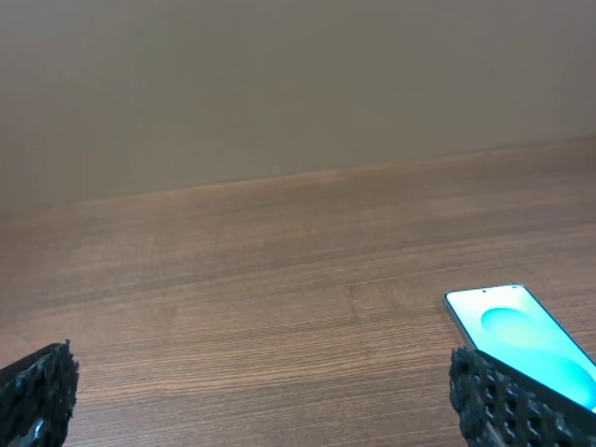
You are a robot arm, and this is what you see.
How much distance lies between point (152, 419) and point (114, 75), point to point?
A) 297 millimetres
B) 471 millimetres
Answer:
B
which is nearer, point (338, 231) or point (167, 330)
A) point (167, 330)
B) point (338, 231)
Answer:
A
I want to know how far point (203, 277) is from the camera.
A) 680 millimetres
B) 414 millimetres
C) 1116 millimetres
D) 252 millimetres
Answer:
B
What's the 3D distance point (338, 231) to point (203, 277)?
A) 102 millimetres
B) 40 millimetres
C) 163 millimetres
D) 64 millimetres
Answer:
C
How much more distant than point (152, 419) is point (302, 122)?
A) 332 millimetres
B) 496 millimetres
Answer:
A
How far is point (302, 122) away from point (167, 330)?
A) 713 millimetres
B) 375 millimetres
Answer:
B
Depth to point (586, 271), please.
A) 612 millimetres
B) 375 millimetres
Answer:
B
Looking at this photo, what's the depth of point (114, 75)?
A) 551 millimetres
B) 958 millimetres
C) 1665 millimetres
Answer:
A
